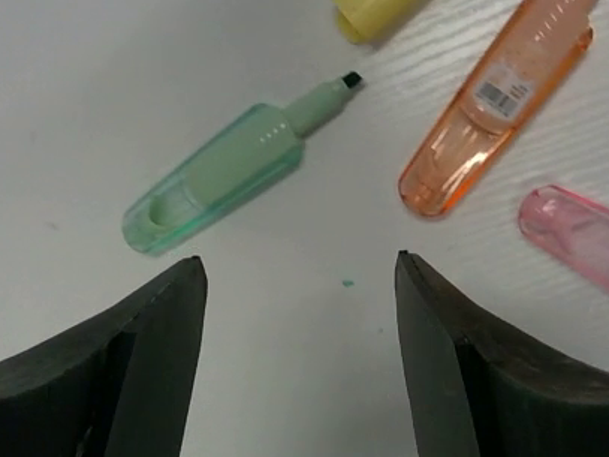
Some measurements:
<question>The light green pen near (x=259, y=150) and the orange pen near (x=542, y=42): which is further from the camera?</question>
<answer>light green pen</answer>
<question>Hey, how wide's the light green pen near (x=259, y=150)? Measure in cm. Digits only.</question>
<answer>2.8</answer>
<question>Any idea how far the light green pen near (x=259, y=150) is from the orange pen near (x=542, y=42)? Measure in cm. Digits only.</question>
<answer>10.7</answer>
